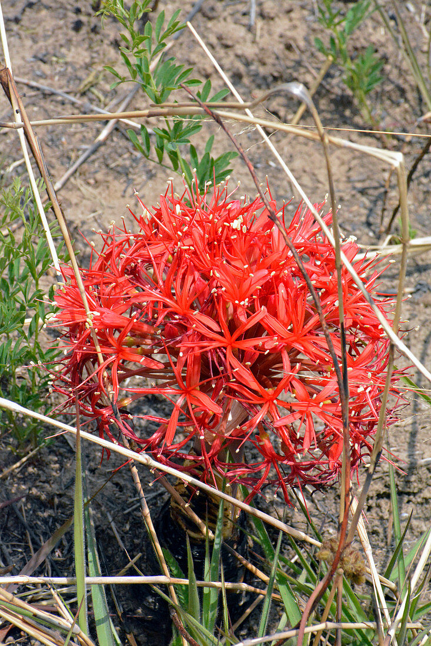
From the look of it, the grass blade @ (79, 537) is 0.348 m from the camera.
The span of the grass blade @ (79, 537) from edge to edge is 0.004 m.
The image puts the red flower ball @ (224, 341) at a depth of 0.356 m.
The real-world width of the red flower ball @ (224, 341) is close to 0.175 m.
